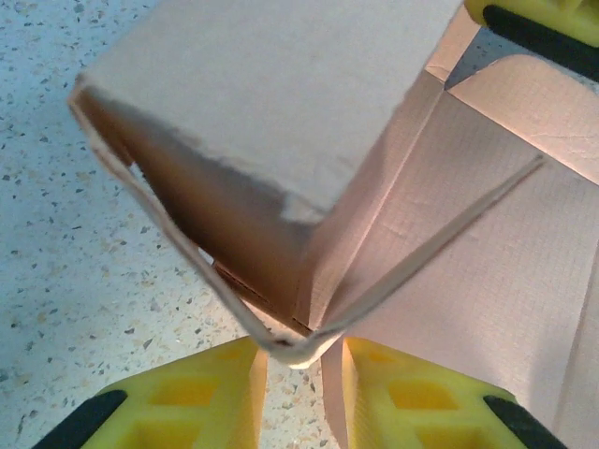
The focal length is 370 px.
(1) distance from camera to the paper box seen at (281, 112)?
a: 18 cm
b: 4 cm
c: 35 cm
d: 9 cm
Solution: b
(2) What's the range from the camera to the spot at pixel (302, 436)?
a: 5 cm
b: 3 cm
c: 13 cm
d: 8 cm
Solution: c
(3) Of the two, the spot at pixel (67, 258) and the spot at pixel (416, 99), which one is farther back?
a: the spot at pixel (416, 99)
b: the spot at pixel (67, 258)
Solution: a
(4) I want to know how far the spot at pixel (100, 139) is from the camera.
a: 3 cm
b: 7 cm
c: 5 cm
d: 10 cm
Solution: c
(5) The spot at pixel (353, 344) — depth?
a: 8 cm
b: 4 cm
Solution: a
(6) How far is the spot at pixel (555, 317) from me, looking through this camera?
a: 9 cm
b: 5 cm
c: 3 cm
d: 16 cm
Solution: d
